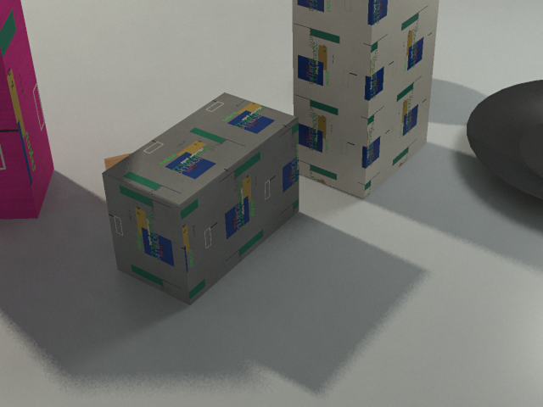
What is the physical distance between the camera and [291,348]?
1.738 feet

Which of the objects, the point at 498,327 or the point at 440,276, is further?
the point at 440,276

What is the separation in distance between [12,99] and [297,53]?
19.2cm

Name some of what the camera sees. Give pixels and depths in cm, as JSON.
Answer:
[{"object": "box", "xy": [204, 195], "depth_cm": 53.2}]

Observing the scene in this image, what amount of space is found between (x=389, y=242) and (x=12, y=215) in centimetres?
26.5

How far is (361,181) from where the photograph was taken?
0.642 metres

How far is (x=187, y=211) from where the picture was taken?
0.523 m

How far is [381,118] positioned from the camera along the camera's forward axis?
0.626 metres

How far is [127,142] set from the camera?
0.719 meters

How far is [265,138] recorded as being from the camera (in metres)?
0.572

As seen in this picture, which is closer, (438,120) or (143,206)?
(143,206)

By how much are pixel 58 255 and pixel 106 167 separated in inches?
3.19

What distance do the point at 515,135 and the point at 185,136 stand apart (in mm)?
276

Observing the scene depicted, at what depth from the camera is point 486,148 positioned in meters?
0.672

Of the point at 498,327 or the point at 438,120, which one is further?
the point at 438,120

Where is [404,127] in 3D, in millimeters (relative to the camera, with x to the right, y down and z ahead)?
(98, -56, 663)

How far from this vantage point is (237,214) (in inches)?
22.50

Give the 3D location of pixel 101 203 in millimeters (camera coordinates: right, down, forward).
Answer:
(-123, 0, 653)
